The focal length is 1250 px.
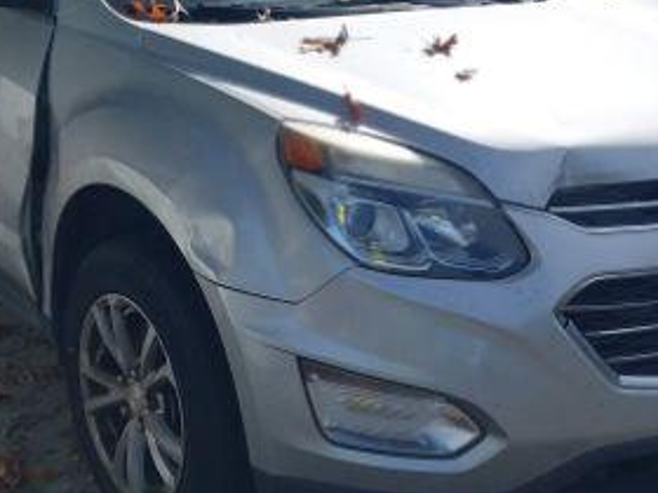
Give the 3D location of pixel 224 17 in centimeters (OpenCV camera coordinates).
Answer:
(-29, -64, 347)

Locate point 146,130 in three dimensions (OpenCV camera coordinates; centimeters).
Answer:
(-45, -29, 306)

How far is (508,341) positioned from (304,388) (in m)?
0.44

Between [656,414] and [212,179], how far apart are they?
1.07 meters

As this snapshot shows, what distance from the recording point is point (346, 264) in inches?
105

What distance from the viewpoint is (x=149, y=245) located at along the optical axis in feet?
10.2

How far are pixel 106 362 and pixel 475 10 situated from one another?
1530mm

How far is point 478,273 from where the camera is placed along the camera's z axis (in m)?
2.66

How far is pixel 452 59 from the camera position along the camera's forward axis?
10.7ft

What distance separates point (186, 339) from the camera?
115 inches

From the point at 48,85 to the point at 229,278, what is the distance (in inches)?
41.2

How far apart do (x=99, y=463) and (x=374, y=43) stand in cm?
135

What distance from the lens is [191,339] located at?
2907 mm

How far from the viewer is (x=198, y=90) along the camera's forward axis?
119 inches

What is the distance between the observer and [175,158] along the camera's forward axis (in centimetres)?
296

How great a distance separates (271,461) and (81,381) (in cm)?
83

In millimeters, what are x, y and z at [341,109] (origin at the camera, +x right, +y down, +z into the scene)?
(29, -313, 2857)

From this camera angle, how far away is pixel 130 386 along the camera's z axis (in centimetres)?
322
